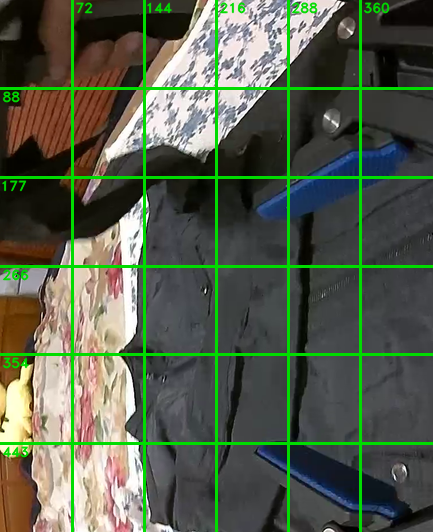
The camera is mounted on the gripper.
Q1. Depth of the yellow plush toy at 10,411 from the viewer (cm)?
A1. Close to 128.7 centimeters.

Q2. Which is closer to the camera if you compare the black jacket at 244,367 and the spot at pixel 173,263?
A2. It's the black jacket at 244,367.

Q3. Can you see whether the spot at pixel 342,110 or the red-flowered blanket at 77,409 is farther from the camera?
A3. Looks like the red-flowered blanket at 77,409.

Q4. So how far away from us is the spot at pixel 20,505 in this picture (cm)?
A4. About 118.0 centimeters.

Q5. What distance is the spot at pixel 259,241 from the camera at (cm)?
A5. 34.9 centimeters from the camera.

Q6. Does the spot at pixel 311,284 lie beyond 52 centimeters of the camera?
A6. no

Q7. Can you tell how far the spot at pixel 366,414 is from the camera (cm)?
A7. I'd say 22.9 centimeters.

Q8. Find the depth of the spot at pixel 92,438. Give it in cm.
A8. Around 78.4 centimeters.

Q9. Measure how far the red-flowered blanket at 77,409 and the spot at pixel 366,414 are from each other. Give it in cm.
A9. Close to 96.2 centimeters.

